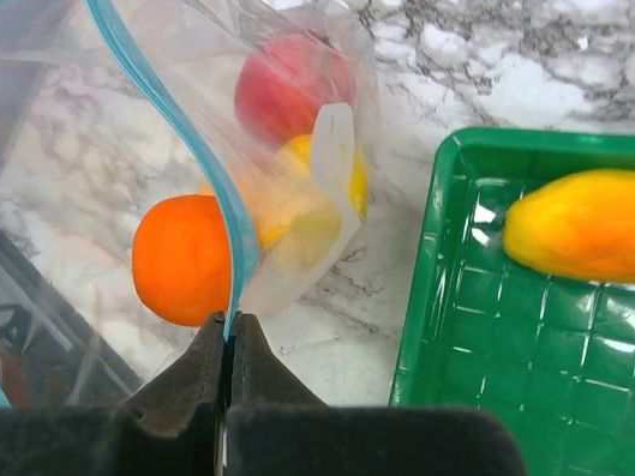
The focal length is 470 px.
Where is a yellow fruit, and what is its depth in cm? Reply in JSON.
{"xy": [573, 228], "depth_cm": 23.9}
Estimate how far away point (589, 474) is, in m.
0.28
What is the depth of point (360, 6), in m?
0.36
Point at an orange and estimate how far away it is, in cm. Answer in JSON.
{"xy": [181, 253], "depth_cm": 20.0}
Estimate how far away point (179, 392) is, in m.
0.08
